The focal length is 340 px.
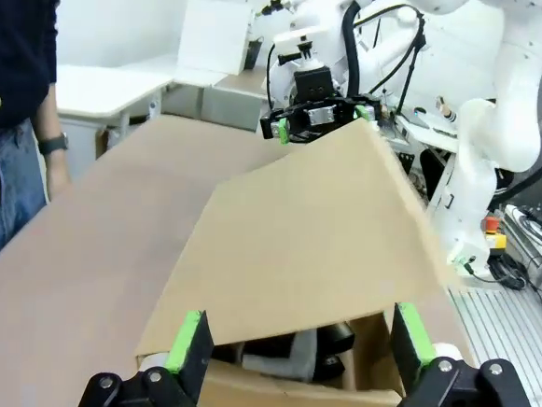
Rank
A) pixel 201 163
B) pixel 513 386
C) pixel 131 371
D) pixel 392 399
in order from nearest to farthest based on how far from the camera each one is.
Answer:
1. pixel 513 386
2. pixel 392 399
3. pixel 131 371
4. pixel 201 163

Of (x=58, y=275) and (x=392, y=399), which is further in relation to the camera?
(x=58, y=275)

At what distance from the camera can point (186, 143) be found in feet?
2.25

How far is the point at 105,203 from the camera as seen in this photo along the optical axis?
1.478 feet

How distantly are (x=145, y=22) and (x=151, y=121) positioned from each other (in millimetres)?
2185

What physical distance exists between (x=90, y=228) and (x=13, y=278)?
0.422 ft

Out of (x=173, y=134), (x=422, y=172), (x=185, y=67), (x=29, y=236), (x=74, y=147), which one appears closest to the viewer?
(x=29, y=236)

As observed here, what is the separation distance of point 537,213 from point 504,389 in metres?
1.15

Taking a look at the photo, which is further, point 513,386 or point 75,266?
point 75,266

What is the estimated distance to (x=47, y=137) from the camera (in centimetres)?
49.4

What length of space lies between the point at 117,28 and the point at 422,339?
8.550ft

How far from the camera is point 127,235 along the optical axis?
405 mm

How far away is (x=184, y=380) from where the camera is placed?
10.1 centimetres

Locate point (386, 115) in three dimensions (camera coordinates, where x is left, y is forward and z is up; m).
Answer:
(-0.731, 2.009, 0.561)

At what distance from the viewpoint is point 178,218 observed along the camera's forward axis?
18.09 inches

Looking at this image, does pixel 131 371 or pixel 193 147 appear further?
pixel 193 147

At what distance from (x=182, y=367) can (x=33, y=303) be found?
282mm

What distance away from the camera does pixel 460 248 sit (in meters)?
0.67

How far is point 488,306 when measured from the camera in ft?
2.05

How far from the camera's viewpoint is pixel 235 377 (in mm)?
188

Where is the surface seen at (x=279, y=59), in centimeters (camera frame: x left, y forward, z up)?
(-1.2, 47.3, 21.5)

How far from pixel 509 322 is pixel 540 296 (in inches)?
9.02

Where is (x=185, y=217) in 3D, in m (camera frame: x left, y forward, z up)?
(0.121, 0.466, -0.019)
